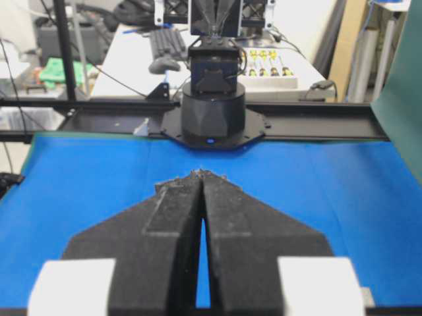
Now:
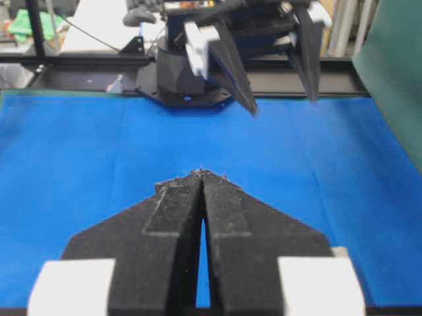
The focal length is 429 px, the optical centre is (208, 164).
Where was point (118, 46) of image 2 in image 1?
[145, 92]
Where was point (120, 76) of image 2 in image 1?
[147, 119]
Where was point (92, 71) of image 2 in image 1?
[120, 115]
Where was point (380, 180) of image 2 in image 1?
[401, 222]
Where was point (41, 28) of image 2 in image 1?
[73, 75]
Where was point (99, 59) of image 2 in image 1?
[126, 104]
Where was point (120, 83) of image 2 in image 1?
[147, 126]
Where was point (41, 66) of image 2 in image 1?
[72, 110]
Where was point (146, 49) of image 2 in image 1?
[171, 94]
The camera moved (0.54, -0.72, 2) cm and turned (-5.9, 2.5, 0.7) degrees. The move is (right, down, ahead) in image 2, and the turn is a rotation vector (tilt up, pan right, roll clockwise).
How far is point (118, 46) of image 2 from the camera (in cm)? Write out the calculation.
Same point in image 1: (145, 92)
Lens distortion: small
With the camera's turn undone = (145, 92) rotated by (5.9, -2.5, -0.7) degrees = (123, 46)
Parallax in x = 123 - 118 = 5 px, too small to triangulate
Depth ~ 114.0 cm
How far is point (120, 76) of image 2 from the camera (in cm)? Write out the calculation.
Same point in image 1: (147, 119)
Lens distortion: small
With the camera's turn undone = (147, 119) rotated by (5.9, -2.5, -0.7) degrees = (126, 74)
Parallax in x = 126 - 120 = 6 px, too small to triangulate
Depth ~ 80.4 cm
